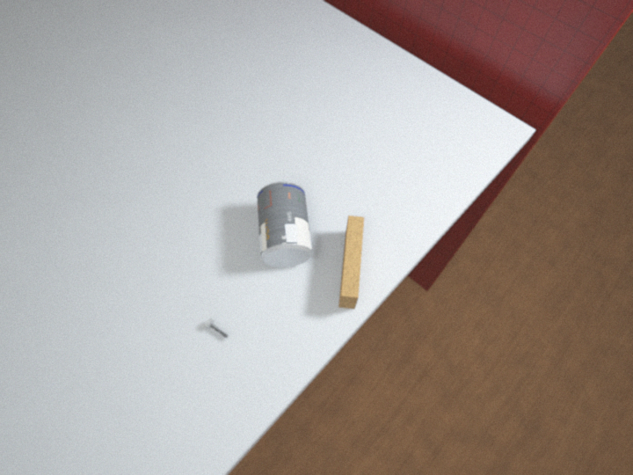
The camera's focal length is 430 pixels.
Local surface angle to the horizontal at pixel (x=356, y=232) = 0°
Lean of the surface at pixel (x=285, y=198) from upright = 81°
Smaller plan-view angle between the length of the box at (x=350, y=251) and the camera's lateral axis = 83°
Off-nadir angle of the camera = 27°
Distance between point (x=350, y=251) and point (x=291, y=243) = 8.5 centimetres
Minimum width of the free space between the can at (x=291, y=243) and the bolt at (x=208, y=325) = 10.7 centimetres
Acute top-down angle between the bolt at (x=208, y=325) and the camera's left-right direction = 33°
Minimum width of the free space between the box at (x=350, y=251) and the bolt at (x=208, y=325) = 15.7 centimetres
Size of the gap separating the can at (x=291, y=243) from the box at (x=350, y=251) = 4.6 centimetres
